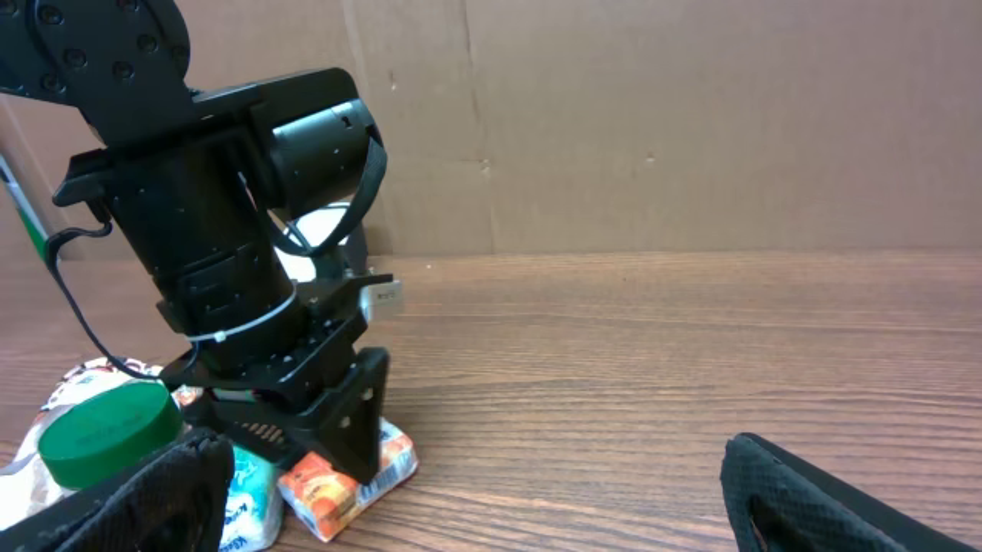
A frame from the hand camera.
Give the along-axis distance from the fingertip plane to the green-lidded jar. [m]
0.149 m from the fingertips.

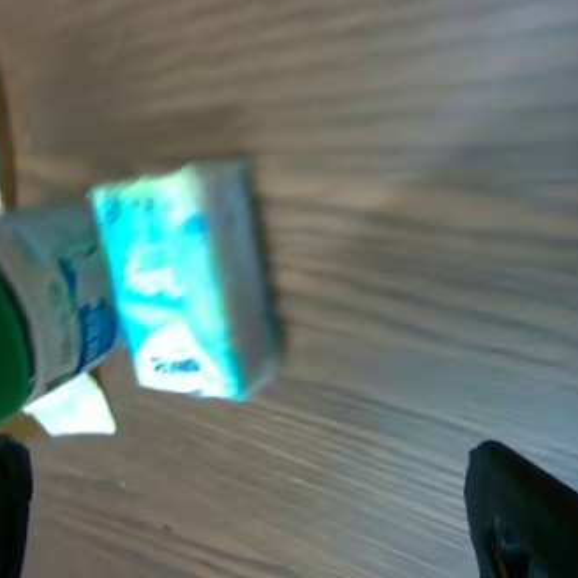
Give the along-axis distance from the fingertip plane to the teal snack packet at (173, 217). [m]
0.088 m from the fingertips.

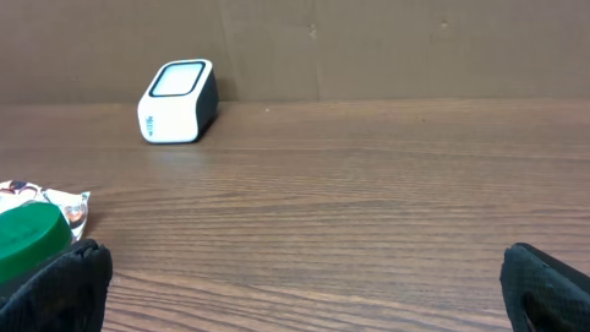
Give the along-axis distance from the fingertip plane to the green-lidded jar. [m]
0.151 m from the fingertips.

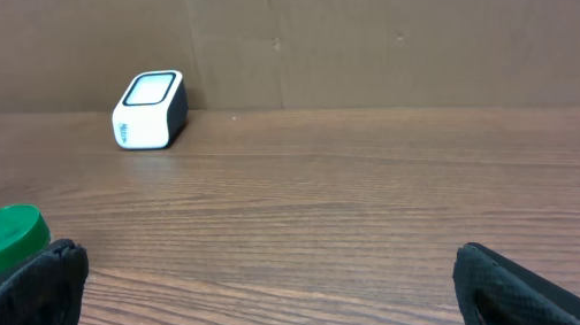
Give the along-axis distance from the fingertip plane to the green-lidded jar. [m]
0.150 m from the fingertips.

